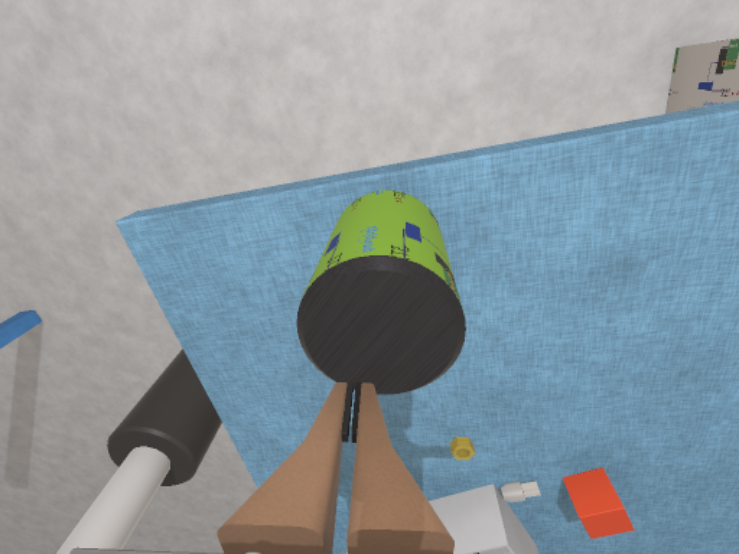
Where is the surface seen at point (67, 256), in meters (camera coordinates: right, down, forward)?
(-0.923, -0.064, 1.096)

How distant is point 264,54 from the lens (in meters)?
0.81

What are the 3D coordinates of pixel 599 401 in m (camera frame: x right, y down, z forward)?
(0.195, 0.106, 0.305)

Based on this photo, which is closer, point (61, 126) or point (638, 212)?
point (638, 212)

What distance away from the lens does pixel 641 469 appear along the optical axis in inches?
13.38

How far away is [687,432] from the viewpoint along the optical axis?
0.31m

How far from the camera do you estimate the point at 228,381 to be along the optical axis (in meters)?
0.33

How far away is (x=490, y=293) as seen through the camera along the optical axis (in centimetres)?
26.4

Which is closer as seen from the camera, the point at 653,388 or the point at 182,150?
the point at 653,388

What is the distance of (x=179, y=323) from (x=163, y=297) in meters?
0.03

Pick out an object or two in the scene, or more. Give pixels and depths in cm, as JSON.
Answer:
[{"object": "can", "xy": [383, 297], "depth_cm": 14.4}, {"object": "plug", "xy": [520, 491], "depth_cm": 35.0}, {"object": "block", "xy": [598, 504], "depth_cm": 32.0}, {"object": "nut", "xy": [462, 447], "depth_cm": 32.9}]

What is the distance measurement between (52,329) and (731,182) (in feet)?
5.52

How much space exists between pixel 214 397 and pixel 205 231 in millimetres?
168

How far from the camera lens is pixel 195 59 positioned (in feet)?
2.70

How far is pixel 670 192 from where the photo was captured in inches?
8.74

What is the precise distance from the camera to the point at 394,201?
0.686 ft

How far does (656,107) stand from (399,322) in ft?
3.23

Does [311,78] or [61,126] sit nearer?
[311,78]
